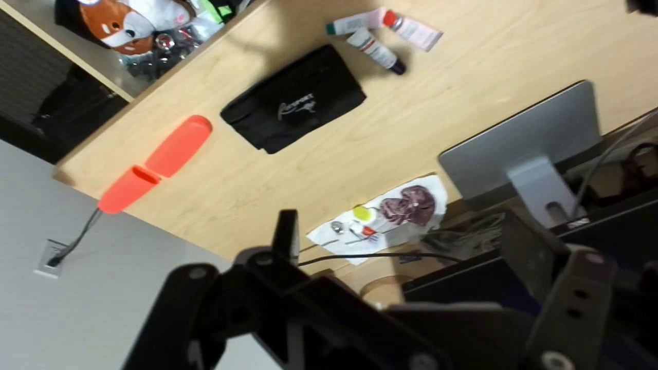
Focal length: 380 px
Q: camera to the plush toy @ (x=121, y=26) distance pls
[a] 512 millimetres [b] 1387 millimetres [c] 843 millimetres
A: [a]
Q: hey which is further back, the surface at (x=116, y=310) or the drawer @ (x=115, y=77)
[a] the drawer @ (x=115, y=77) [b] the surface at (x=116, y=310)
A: [b]
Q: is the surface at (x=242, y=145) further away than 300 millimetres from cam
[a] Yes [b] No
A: [a]
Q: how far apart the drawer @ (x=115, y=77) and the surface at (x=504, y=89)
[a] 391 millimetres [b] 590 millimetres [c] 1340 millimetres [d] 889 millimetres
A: [b]
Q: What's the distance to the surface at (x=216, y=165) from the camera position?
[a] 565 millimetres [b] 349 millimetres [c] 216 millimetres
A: [a]
